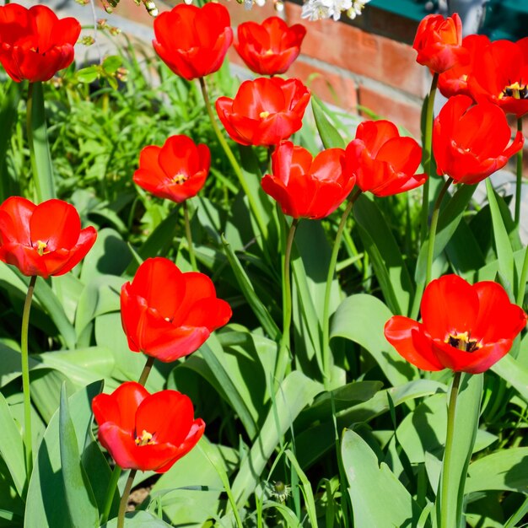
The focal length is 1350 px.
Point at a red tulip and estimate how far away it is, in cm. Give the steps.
Pixel: (146, 427)
Edges: (94, 415), (199, 439)
Size in the image = sqrt((199 - 94)^2 + (439 - 415)^2) = 108 px
Actual size: about 7.9 cm
Distance = focal length * actual size / size in the image = 1350 * 7.9 / 108 = 98.8 cm
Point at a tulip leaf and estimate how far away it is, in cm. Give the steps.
Pixel: (51, 467)
Edges: (40, 526), (83, 388)
Size in the image = sqrt((83 - 40)^2 + (526 - 388)^2) = 145 px
Actual size: about 11.7 cm
Distance = focal length * actual size / size in the image = 1350 * 11.7 / 145 = 108.9 cm
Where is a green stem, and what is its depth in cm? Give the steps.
Pixel: (27, 379)
Edges: (29, 481), (32, 277)
Size in the image = sqrt((32 - 29)^2 + (481 - 277)^2) = 204 px
Actual size: about 16.9 cm
Distance = focal length * actual size / size in the image = 1350 * 16.9 / 204 = 111.8 cm
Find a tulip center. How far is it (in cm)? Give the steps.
Pixel: (462, 342)
Edges: (446, 337), (481, 346)
Size in the image = sqrt((481 - 446)^2 + (346 - 337)^2) = 36 px
Actual size: about 2.7 cm
Distance = focal length * actual size / size in the image = 1350 * 2.7 / 36 = 101.3 cm
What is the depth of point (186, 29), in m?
1.27
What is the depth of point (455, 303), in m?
1.04
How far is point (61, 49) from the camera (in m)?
1.27
